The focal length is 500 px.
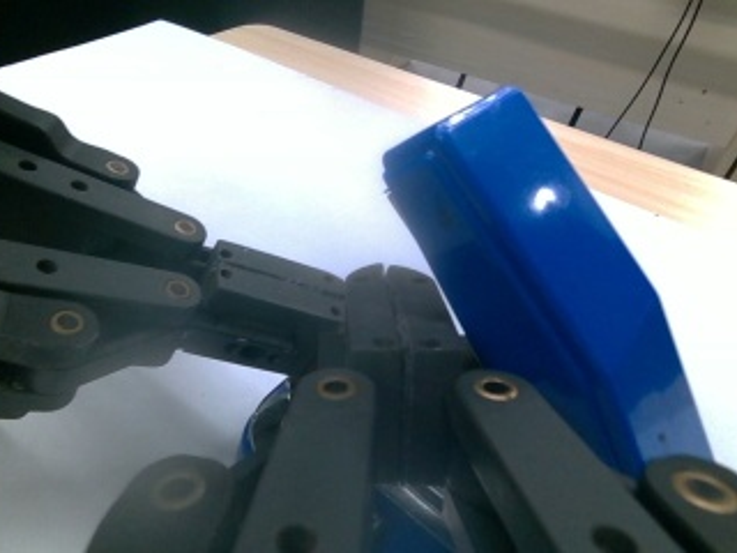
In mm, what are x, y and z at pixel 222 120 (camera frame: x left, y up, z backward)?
(86, 91, -288)

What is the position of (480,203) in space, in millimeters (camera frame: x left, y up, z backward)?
(-16, 10, -73)

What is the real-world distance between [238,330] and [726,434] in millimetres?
152

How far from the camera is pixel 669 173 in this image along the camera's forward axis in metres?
0.31

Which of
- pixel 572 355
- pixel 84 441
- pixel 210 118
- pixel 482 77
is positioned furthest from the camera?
pixel 482 77

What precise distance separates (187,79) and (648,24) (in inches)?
44.30

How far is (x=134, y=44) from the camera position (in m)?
0.37

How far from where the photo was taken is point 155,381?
161 mm

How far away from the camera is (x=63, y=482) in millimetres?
136

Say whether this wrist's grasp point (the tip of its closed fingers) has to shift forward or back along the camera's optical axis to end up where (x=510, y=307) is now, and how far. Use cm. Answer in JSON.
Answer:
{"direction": "back", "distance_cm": 4.0}

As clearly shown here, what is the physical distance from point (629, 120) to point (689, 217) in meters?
1.09

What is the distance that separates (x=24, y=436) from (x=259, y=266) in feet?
0.32

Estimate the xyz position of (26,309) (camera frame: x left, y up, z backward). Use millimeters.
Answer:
(56, -6, -79)

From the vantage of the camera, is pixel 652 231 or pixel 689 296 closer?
pixel 689 296

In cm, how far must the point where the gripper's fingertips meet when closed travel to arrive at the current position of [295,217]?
12.3

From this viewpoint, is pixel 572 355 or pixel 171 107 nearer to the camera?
pixel 572 355

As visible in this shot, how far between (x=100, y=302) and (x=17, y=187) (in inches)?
1.35

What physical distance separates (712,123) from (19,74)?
4.311 ft

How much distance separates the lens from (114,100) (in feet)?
0.99

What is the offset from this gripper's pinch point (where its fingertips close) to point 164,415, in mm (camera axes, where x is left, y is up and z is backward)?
(66, -37, -40)

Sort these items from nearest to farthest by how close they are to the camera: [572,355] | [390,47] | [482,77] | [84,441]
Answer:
[572,355], [84,441], [482,77], [390,47]

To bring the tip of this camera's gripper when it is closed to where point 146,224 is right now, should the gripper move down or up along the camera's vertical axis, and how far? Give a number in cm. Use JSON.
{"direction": "up", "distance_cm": 1.8}

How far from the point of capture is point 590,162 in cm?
31.5

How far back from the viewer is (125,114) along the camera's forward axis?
29.0 centimetres

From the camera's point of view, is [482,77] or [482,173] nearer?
[482,173]

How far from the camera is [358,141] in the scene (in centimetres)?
27.7

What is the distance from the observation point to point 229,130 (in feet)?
0.92
